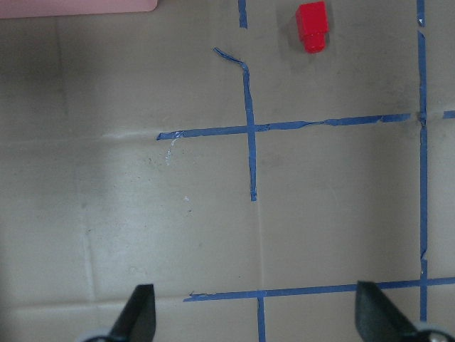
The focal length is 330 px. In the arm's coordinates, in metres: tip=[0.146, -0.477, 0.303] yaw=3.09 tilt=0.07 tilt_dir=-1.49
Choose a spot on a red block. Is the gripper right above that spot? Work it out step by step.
Red block: pixel (311, 14)
Where the gripper would land: (240, 202)
Gap right in the picture: about 0.092 m
Gap up in the picture: about 0.239 m
Picture right, in the arm's axes = (cos(yaw), sin(yaw)) = (cos(3.09), sin(3.09)) = (-0.999, 0.052)
Picture up, in the arm's axes = (-sin(yaw), cos(yaw)) = (-0.052, -0.999)
Move = gap right * picture right + gap up * picture up = 0.092 * (-0.999, 0.052) + 0.239 * (-0.052, -0.999) = (-0.104, -0.234) m
New position = tip + move = (0.146, -0.477) + (-0.104, -0.234) = (0.042, -0.711) m
Length of the move = sqrt((-0.104)^2 + (-0.234)^2) = 0.256 m
Lined up (within 0.02 m)? 0.256 >= 0.02, so no
